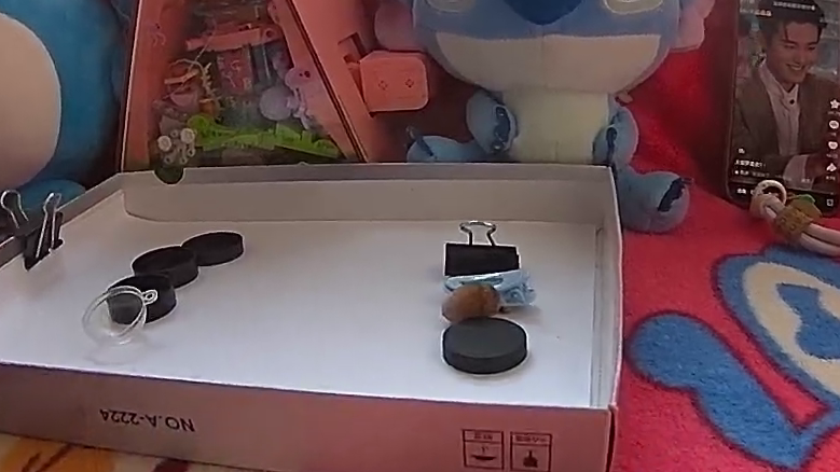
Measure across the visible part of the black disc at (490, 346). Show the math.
Physical span ≈ 3.3 cm
Opposite edges: (442, 346), (527, 346)
Span in pixels = 527 - 442 = 85 px
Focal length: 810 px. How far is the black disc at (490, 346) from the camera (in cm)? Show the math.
Distance from the camera = focal length * physical span / span in pixels = 810 * 3.3 / 85 = 31.4 cm
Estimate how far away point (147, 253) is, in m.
0.403
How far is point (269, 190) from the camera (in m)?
0.460
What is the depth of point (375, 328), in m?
0.347
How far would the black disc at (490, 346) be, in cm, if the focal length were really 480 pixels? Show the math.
Distance from the camera = focal length * physical span / span in pixels = 480 * 3.3 / 85 = 18.6 cm
